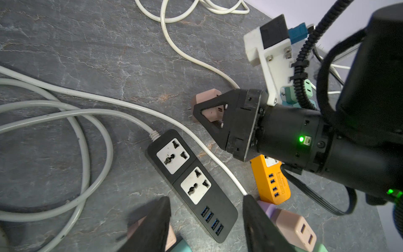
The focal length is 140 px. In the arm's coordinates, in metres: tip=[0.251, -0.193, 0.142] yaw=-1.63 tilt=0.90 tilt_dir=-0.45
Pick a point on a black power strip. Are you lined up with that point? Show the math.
Black power strip: pixel (191, 181)
Spot straight below the gripper: (163, 191)
Offset right in the image ≈ 0.031 m
Offset up in the image ≈ 0.013 m
Image right, in the arm's axes = (cos(yaw), sin(yaw)) = (cos(-1.63), sin(-1.63)) = (-0.059, -0.998)
Image up, in the arm's axes = (-sin(yaw), cos(yaw)) = (0.998, -0.059)
Move = offset right × image right + offset up × image up = 0.031 × (-0.059, -0.998) + 0.013 × (0.998, -0.059) = (0.011, -0.032) m
Goal = tip + move = (0.251, -0.193) + (0.011, -0.032) = (0.262, -0.225) m
Distance to move = √(0.011² + (-0.032)²) = 0.034 m
Lined up (within 0.02 m)? 0.034 ≥ 0.02, so no
